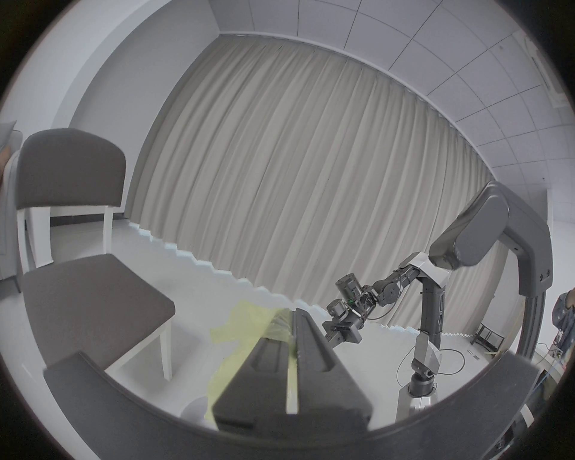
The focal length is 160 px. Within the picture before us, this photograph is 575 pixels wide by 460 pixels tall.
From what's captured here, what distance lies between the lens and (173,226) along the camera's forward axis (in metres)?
1.364

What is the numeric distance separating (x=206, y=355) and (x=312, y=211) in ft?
4.051

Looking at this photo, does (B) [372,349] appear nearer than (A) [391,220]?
Yes

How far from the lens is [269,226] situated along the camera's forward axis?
1.335 meters

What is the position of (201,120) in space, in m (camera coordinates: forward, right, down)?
(1.266, -0.887, -1.131)

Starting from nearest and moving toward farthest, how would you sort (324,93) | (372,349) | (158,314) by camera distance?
(158,314)
(372,349)
(324,93)

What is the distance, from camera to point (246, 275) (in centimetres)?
142.3

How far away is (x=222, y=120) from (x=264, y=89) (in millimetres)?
537

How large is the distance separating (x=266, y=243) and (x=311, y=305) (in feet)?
2.446

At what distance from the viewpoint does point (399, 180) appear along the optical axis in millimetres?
1248

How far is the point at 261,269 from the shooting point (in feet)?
4.475

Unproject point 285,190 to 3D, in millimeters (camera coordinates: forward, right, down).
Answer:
(1304, -13, -342)

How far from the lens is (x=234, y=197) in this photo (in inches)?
52.56

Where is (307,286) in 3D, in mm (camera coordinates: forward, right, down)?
(1392, 187, 526)

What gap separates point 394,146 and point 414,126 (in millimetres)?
457

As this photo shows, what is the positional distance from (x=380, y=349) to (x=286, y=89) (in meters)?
2.557

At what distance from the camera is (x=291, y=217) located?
4.344 feet

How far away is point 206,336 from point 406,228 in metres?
1.810

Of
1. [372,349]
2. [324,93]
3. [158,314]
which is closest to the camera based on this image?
[158,314]

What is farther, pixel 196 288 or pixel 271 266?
pixel 271 266

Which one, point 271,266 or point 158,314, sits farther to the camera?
point 271,266

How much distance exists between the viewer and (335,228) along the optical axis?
131.9 cm

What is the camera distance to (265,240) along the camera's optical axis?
4.422 ft
